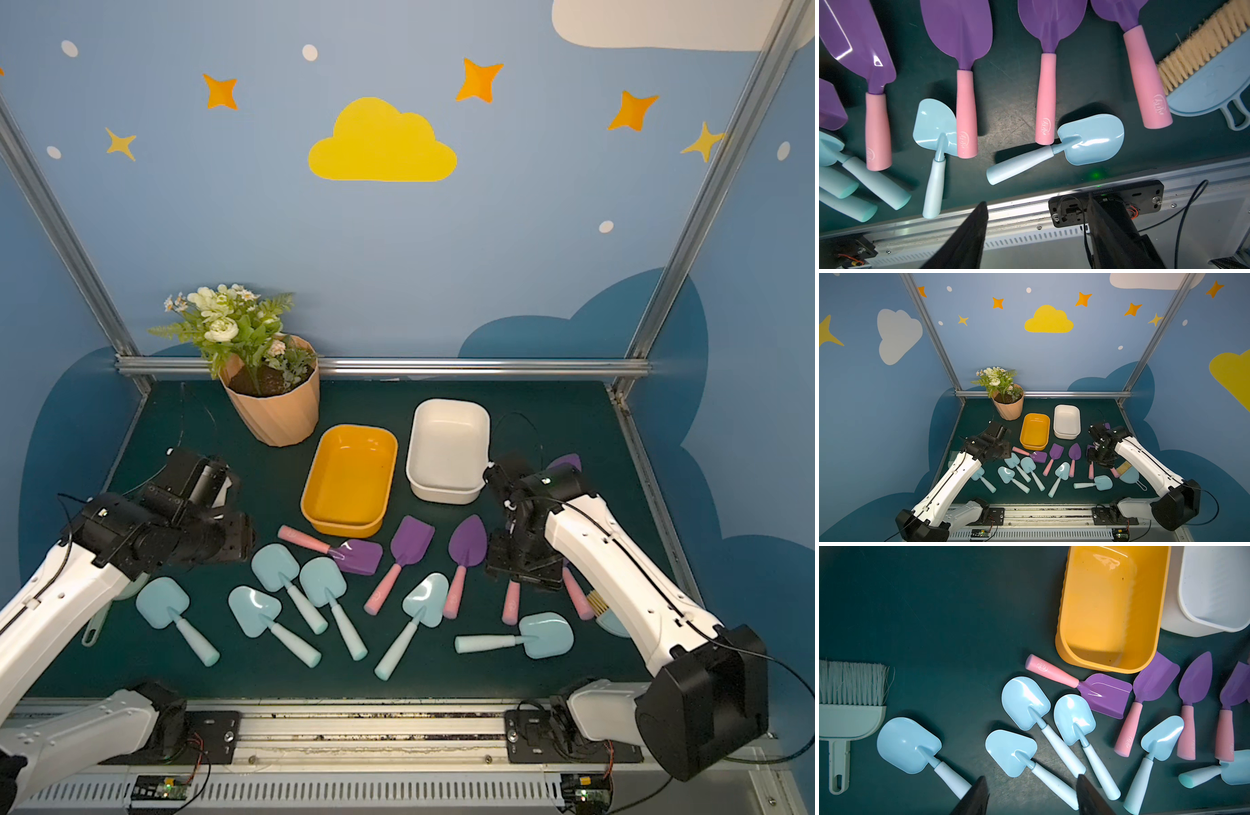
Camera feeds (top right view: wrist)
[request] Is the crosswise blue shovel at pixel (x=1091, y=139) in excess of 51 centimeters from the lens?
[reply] no
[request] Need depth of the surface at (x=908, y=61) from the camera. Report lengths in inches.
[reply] about 7.2 inches
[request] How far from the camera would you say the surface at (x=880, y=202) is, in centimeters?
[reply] about 28.2 centimeters
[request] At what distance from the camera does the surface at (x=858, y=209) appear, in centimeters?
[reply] about 25.5 centimeters
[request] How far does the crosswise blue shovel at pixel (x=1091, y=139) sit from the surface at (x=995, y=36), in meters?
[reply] about 0.176 meters
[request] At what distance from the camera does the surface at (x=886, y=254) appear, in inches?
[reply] about 13.3 inches
